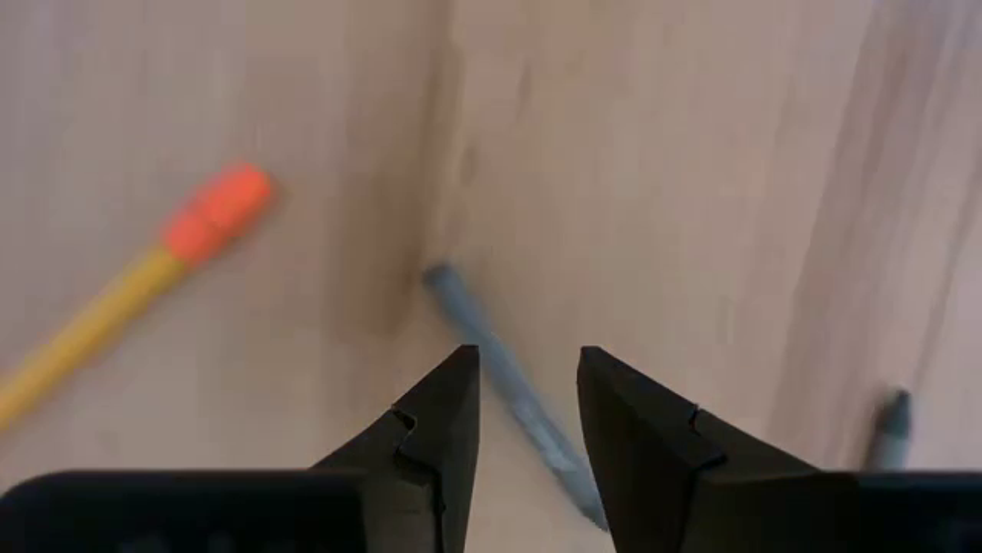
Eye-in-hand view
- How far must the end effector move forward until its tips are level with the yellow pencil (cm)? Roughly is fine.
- Close to 1 centimetre.
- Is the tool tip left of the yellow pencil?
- No.
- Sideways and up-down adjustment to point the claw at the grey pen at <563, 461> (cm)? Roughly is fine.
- 1 centimetre right and 3 centimetres down, then it's aligned.
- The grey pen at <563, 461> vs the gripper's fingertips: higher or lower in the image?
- In the image, the grey pen at <563, 461> appears lower than the gripper's fingertips.
